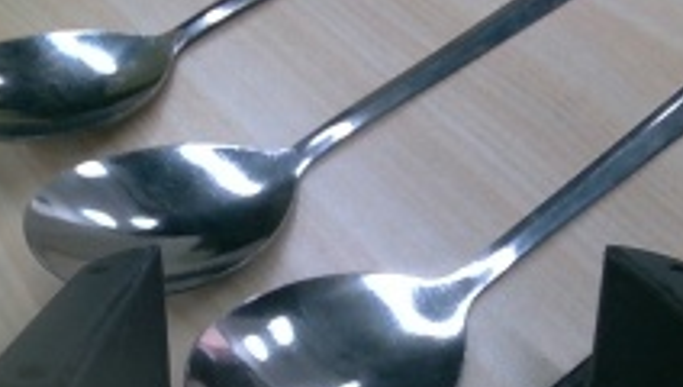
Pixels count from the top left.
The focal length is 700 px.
How far into the scene is the point at (117, 366), counting from the camera? Measure in cm. Leave out the unit. Answer: 7.6
Checking: how far is the point at (539, 140) from the point at (146, 53)? Measure in cm. Leave out the unit. Answer: 8.6
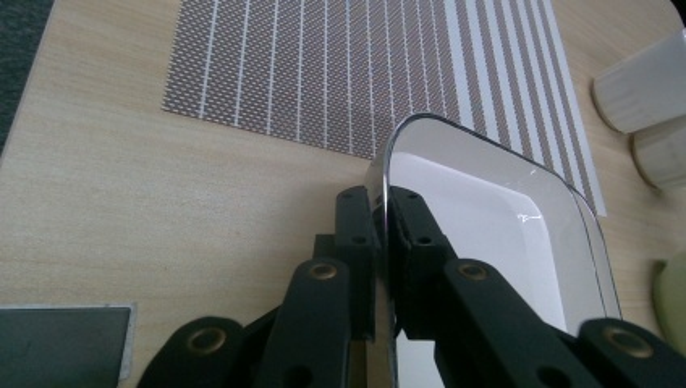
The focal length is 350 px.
How far into the scene is the point at (628, 117), counting from the camera? Measure in cm. Leave out the unit. Answer: 29.7
Checking: how far is the point at (410, 220) from the point at (251, 270)? Measure in cm. Leave out the unit. Answer: 6.4
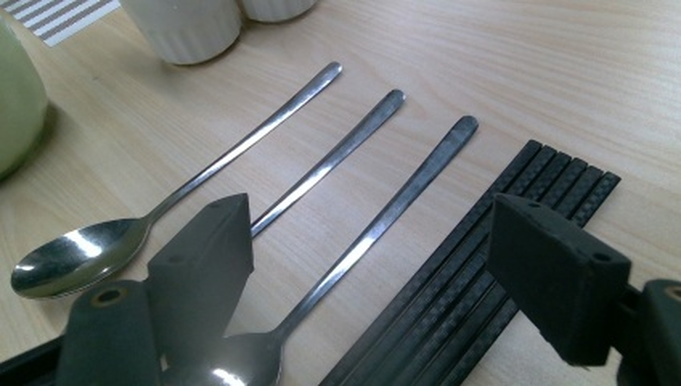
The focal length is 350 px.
How far into the scene is the point at (572, 179), counting from the camera? Measure in cm. Leave out the unit. Answer: 14.5
Checking: how far is the point at (214, 32) from the point at (566, 58)? Measure in cm. Leave out the unit. Answer: 20.4
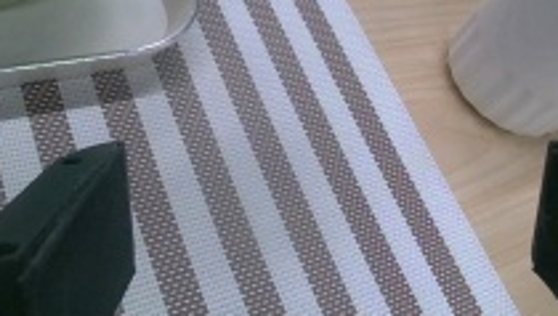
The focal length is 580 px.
How far into the scene is the point at (317, 195), counting from the camera? Measure in cm. Leave out the unit. Answer: 20.1
Checking: how far is the point at (123, 245) from the point at (142, 298)? Measure in cm. Leave out the unit. Answer: 7.4
